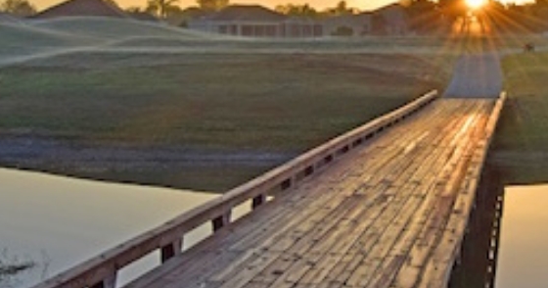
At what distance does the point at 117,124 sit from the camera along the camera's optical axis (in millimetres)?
33332

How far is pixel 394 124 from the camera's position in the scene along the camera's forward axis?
84.6 ft

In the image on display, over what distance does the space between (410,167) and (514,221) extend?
3232 mm

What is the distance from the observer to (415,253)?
1038 cm

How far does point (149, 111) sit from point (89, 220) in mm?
15268

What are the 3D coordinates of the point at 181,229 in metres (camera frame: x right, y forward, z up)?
(-1.03, 10.62, -0.96)

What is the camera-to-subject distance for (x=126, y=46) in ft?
205

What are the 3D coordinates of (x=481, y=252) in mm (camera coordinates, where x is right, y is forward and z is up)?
(3705, 16296, -1932)

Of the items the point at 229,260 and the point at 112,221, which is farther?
the point at 112,221

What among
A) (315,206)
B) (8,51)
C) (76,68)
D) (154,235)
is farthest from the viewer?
(8,51)

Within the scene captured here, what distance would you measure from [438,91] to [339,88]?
4.53m

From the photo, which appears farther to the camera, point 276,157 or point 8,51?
point 8,51

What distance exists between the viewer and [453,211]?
12852 millimetres

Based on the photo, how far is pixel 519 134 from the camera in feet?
100

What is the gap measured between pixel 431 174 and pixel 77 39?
207 ft

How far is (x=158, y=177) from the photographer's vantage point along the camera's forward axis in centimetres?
2660

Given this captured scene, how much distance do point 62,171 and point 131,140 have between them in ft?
11.7

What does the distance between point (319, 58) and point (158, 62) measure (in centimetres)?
825

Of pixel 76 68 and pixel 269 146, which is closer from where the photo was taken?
pixel 269 146

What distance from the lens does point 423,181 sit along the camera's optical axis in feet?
51.9

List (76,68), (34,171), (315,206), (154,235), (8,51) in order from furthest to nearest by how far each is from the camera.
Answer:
(8,51), (76,68), (34,171), (315,206), (154,235)

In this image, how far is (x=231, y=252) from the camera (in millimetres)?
10488

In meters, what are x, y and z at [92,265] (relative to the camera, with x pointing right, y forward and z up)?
(-1.63, 8.61, -1.09)
